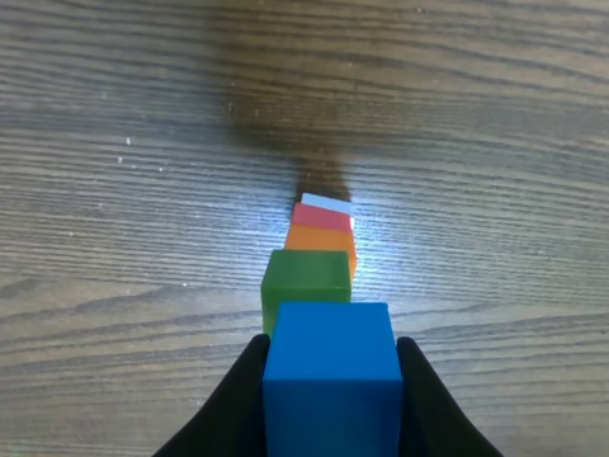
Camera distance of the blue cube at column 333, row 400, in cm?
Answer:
I'd estimate 7.9 centimetres.
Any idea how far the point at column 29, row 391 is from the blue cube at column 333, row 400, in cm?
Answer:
They're about 26.4 centimetres apart.
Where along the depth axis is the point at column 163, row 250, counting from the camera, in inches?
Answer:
9.0 inches, roughly.
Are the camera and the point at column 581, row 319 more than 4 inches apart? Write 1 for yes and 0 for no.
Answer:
1
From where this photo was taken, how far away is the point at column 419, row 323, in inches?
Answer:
Looks like 9.3 inches.
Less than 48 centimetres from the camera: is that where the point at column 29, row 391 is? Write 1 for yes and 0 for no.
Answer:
1
